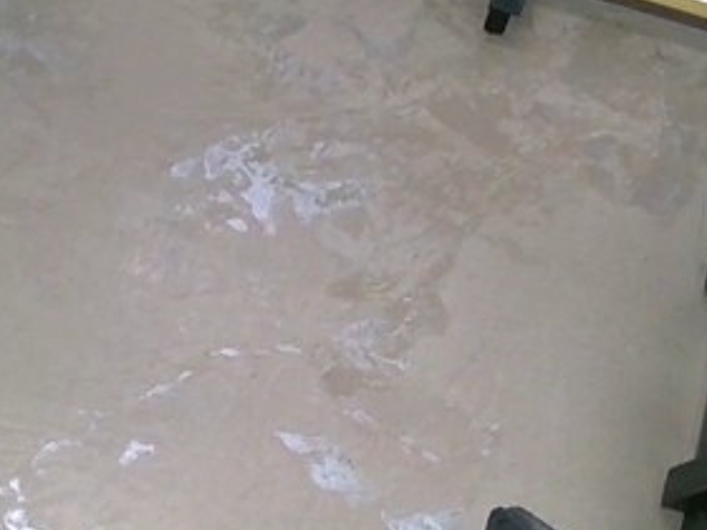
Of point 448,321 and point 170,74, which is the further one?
point 170,74

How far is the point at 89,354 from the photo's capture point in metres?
0.37

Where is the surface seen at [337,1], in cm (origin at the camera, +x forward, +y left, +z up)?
(43.5, 0.8, 11.2)

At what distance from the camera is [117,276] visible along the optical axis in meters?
0.38

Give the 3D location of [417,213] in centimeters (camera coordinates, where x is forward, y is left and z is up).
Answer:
(40.3, -2.5, 2.0)

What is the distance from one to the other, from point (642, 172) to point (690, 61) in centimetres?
6.0

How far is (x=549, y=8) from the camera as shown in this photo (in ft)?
1.46

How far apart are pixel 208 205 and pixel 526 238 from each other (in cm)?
12.9

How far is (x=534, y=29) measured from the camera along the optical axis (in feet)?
1.45

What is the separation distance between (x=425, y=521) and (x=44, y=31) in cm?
25.4

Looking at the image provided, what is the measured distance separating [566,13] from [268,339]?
0.20 meters

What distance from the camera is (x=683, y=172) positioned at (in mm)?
423

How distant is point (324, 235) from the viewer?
0.40 metres

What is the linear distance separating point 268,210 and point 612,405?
15.4 cm

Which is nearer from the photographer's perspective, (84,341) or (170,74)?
(84,341)

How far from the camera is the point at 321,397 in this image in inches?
14.58

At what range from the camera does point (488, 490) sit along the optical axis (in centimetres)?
36.5

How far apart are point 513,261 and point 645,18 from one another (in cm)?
13.2

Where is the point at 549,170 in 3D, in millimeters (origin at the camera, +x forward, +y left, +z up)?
(417, -80, 38)

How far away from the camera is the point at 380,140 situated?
413 mm
